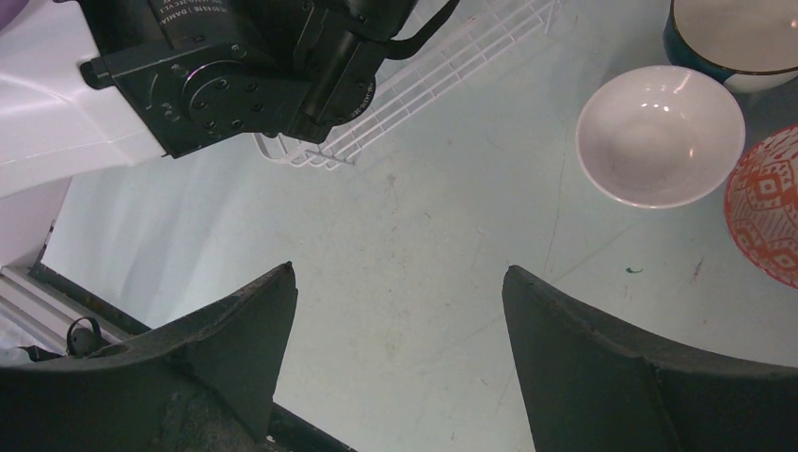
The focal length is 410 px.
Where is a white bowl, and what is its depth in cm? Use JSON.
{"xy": [661, 126], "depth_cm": 34.0}
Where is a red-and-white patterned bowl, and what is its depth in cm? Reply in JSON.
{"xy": [760, 206], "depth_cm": 30.3}
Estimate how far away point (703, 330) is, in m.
0.315
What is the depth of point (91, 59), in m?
0.153
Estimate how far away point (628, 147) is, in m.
0.351
